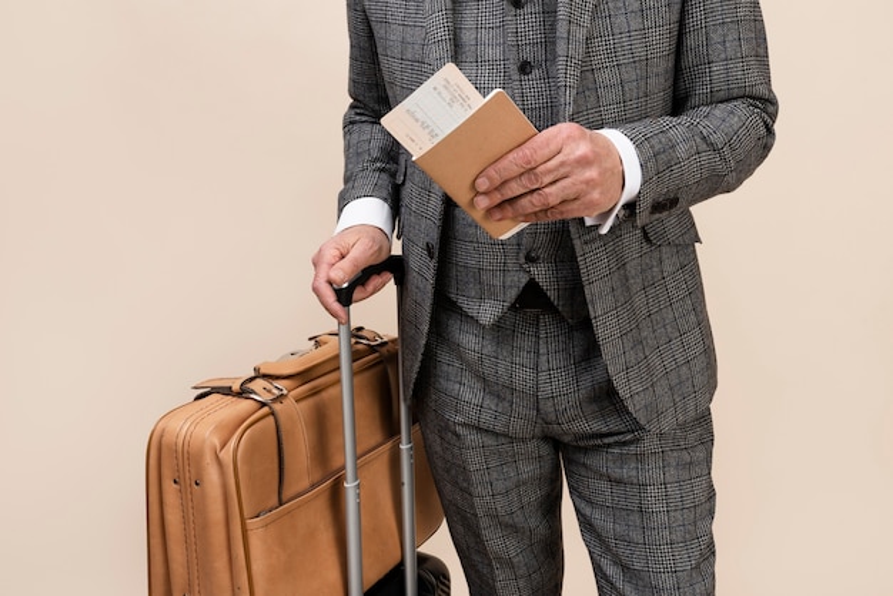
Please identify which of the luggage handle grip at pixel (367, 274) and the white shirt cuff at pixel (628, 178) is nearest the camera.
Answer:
Should be the white shirt cuff.
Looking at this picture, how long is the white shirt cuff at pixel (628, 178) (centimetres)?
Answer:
It comes to about 9.3 centimetres.
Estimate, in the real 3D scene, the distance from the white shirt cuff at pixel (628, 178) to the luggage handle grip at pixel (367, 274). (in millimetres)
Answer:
Somewhere around 375 millimetres.
